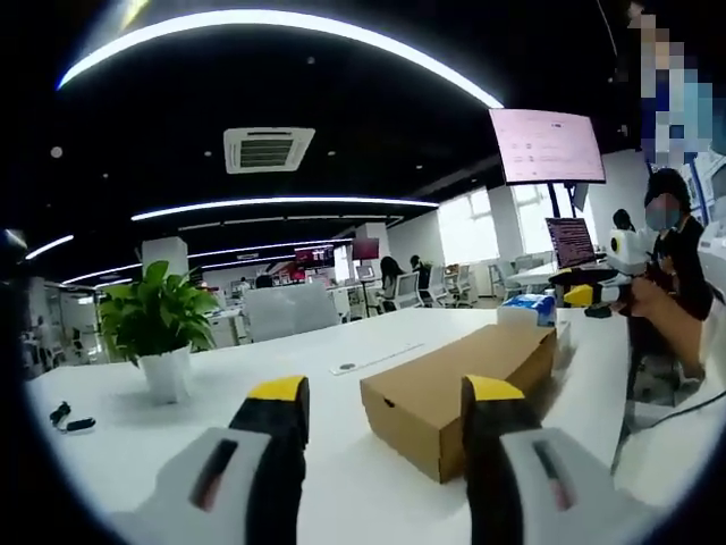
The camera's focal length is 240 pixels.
How far is the white table at (336, 416) located from pixel (312, 411) in millimeters? No need to be exact. Looks like 53 mm.
How far does the white table at (336, 416) lie from the point of view of this shot in millimeters? No need to be exact. 358 mm, roughly.
In this photo, does the closed cardboard shoe box at (437, 384) lie less than 110 mm from the point the shot was taken from? nope
